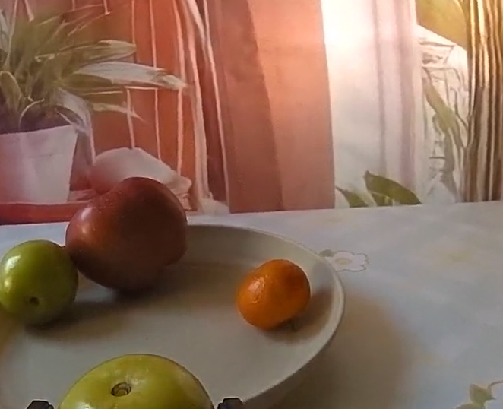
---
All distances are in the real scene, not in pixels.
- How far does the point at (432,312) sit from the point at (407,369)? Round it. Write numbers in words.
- six centimetres
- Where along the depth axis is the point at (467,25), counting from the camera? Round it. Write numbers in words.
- fifty-one centimetres
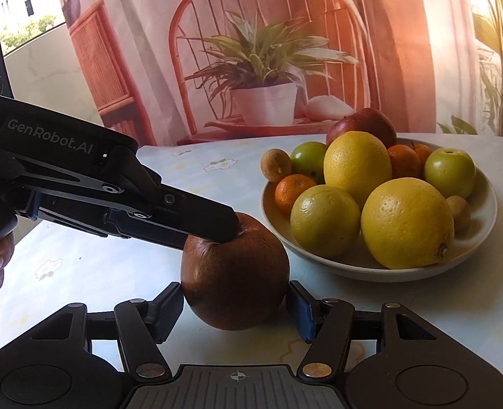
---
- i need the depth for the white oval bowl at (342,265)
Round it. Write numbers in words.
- fourteen centimetres
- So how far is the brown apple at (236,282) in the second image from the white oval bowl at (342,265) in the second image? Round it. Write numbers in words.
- six centimetres
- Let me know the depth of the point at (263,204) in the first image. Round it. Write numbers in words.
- fifty-nine centimetres
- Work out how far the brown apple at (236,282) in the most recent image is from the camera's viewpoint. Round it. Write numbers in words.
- eleven centimetres
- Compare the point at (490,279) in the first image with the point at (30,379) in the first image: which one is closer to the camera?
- the point at (30,379) in the first image
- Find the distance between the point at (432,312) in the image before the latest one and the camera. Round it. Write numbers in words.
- twenty-nine centimetres
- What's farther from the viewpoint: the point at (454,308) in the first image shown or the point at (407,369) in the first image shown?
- the point at (454,308) in the first image shown
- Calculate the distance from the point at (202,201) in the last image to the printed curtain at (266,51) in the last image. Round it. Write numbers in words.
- forty-four centimetres
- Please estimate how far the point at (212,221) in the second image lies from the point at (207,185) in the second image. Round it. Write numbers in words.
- twenty-two centimetres
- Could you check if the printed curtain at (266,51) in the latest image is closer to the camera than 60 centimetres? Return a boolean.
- true
